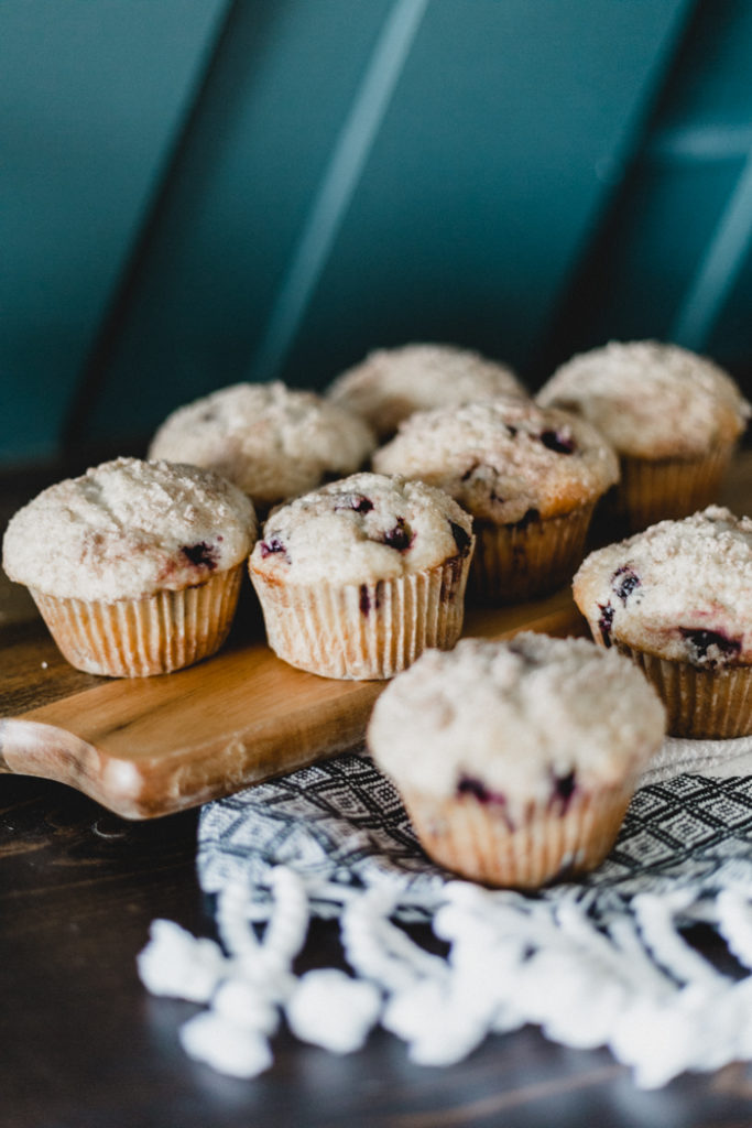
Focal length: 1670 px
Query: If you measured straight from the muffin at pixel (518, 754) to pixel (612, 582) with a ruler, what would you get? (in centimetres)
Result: 12.0
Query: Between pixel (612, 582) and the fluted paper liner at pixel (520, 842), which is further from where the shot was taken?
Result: pixel (612, 582)
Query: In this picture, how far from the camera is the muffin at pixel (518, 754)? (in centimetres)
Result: 44.3
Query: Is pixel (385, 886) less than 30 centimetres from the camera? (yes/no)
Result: no
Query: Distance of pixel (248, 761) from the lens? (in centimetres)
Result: 51.8
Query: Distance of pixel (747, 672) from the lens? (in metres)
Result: 0.521
